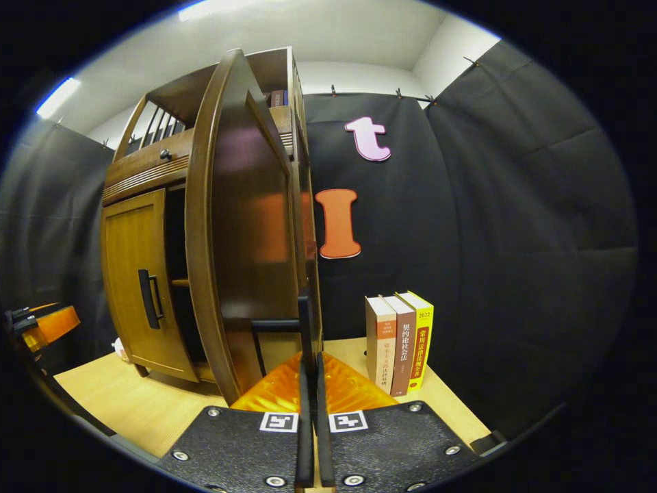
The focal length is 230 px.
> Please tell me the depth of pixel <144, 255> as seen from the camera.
About 36.6 centimeters
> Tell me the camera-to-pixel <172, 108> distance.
About 57.8 centimeters
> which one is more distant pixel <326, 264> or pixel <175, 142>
Pixel <326, 264>
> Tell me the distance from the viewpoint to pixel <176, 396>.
About 35.6 centimeters
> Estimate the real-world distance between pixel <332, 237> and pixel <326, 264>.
About 13.0 centimeters
